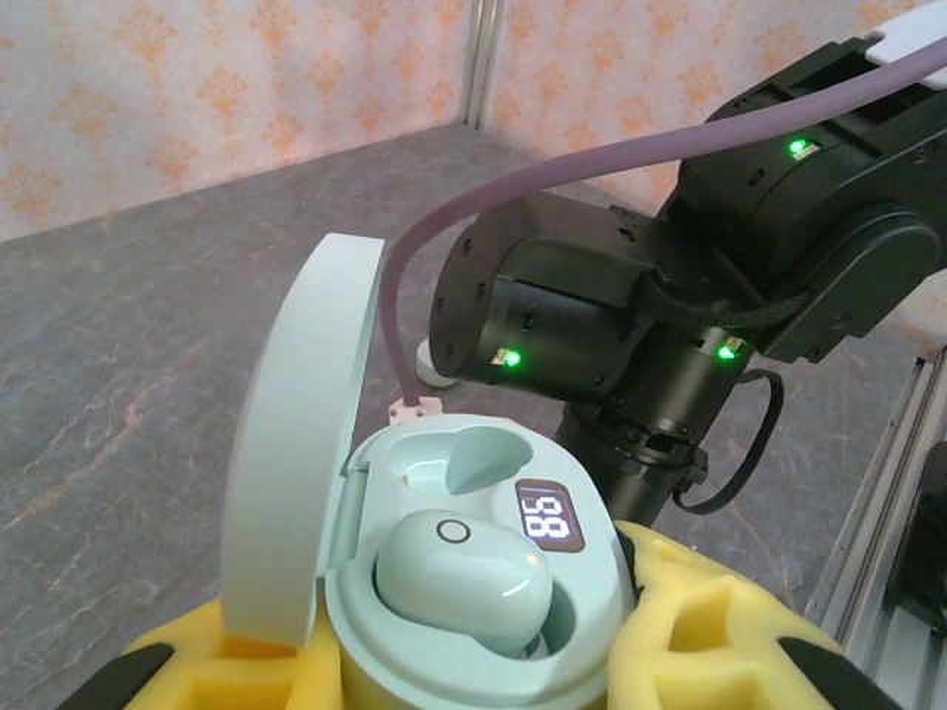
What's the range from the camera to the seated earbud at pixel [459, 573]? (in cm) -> about 6 cm
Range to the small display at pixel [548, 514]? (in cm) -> about 8 cm
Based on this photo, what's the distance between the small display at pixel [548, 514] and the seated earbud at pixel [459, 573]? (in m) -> about 0.02 m
